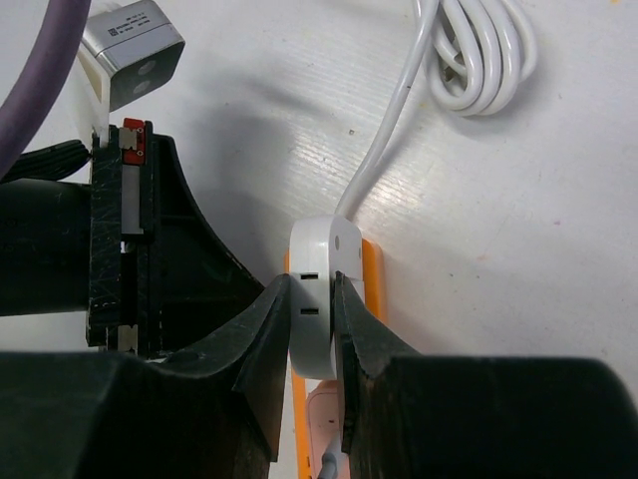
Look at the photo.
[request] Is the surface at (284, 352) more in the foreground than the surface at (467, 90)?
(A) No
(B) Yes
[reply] B
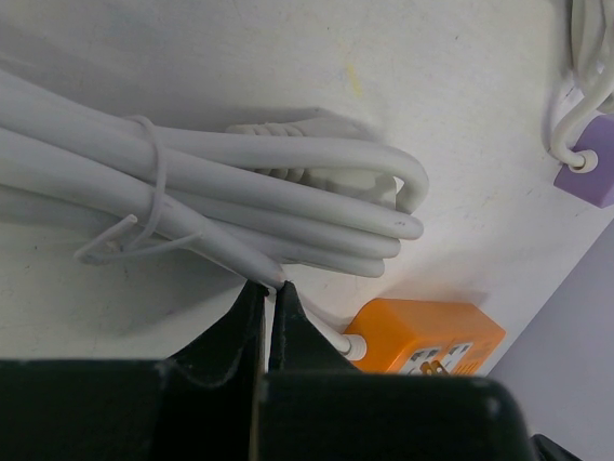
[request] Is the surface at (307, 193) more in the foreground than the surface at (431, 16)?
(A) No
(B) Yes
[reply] B
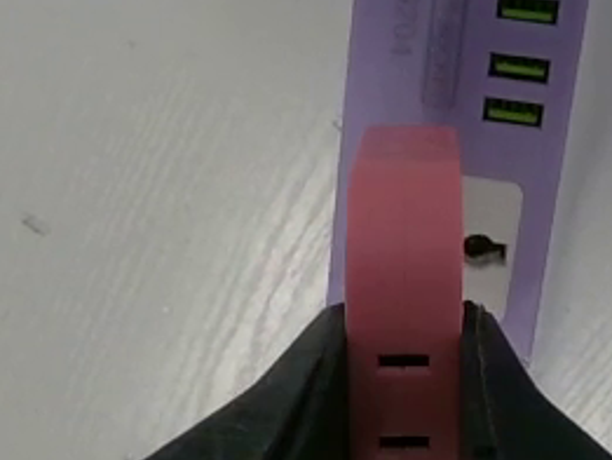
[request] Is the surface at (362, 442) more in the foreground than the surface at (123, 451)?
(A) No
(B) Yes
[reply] B
